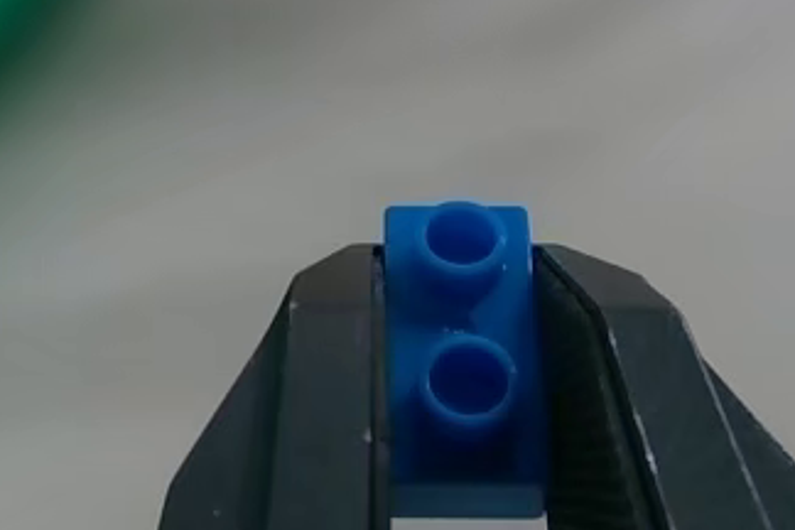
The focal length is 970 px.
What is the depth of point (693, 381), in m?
0.07
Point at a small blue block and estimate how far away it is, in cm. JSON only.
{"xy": [469, 418], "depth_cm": 8.1}
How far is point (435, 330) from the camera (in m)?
0.09
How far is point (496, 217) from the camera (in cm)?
9.4
